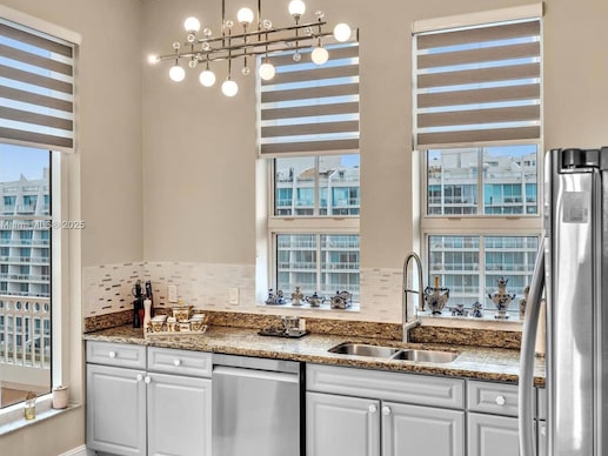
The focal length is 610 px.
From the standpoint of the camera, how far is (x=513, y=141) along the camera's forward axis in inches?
134

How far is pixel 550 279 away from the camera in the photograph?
129 centimetres

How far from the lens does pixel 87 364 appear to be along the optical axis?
391 centimetres

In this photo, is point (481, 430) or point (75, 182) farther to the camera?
point (75, 182)

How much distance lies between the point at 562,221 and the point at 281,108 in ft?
9.61

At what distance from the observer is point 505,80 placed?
11.2 feet

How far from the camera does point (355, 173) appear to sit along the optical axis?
155 inches

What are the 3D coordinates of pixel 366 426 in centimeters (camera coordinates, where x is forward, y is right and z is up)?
(308, 32, -101)

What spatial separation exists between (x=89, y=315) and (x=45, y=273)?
391 mm

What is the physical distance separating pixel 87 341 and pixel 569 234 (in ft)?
11.0

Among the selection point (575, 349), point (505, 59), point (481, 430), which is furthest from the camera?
point (505, 59)

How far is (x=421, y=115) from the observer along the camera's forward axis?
3.62 metres

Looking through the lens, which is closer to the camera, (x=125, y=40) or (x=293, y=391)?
(x=293, y=391)

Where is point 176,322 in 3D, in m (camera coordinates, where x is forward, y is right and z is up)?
(3.85, -0.81, -0.60)

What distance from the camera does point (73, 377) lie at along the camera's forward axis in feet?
12.8

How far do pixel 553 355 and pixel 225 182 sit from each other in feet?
10.3

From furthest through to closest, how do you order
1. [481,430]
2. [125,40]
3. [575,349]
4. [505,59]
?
[125,40]
[505,59]
[481,430]
[575,349]

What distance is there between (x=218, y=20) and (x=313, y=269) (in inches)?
71.9

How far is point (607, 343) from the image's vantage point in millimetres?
1232

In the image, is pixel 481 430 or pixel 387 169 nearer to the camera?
pixel 481 430

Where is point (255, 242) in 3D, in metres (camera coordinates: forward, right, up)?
(4.05, -0.32, -0.10)

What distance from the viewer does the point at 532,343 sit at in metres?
1.37

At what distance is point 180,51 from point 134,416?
2.42 m
